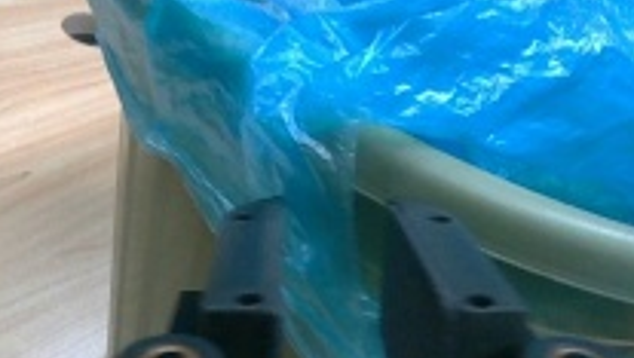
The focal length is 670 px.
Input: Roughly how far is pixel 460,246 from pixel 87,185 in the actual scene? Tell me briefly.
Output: The 3D distance between pixel 460,246 and pixel 87,185 comes to 31.1 cm.
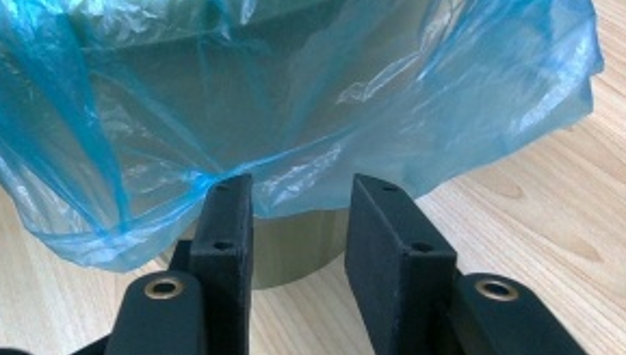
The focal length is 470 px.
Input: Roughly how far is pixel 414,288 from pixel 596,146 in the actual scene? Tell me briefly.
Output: The 3D distance between pixel 414,288 and pixel 596,146 comes to 28.7 cm.
